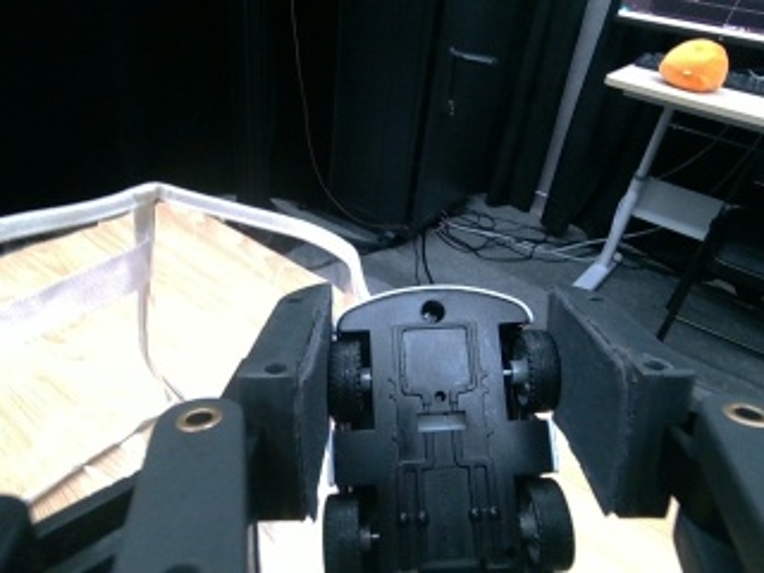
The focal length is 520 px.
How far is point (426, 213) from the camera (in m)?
1.887
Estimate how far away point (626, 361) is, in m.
0.072
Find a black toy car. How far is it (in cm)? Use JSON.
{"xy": [442, 378], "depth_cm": 9.4}
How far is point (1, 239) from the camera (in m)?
0.270
